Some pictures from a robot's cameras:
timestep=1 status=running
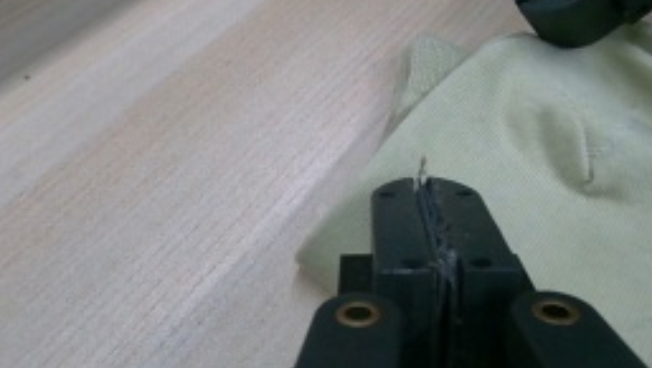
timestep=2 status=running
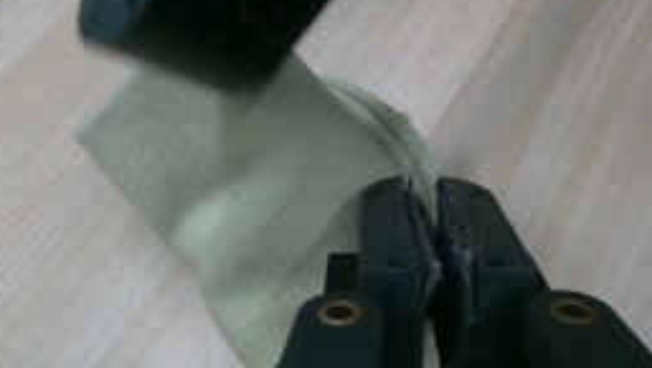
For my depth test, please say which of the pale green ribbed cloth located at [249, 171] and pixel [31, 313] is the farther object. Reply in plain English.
Pixel [31, 313], I'd say.
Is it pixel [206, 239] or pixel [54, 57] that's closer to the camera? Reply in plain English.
Pixel [206, 239] is nearer.
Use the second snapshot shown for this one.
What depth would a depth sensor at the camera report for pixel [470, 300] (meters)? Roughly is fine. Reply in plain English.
Its depth is about 0.07 meters.
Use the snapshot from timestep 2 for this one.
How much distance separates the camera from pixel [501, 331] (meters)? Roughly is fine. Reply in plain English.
I'd say 0.07 meters.
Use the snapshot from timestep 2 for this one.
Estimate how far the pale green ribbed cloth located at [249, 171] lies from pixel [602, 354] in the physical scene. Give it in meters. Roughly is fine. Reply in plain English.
Just about 0.07 meters.
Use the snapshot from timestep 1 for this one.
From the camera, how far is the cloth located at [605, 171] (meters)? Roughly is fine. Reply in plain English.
Looks like 0.11 meters.
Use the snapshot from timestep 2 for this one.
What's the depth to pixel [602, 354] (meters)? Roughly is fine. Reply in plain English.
Maybe 0.06 meters.
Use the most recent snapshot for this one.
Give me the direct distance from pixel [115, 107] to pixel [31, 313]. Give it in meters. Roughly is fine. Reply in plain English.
It comes to 0.06 meters.
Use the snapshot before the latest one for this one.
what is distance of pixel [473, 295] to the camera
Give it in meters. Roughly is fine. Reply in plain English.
I'd say 0.07 meters.
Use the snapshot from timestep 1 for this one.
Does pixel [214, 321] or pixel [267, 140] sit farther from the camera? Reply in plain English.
Pixel [267, 140], it's more distant.
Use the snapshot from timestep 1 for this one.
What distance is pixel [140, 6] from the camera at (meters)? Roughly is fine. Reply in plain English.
Somewhere near 0.15 meters.
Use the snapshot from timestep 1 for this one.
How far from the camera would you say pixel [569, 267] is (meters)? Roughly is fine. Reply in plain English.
0.11 meters from the camera.
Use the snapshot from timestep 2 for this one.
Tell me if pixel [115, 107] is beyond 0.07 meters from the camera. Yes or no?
Yes.
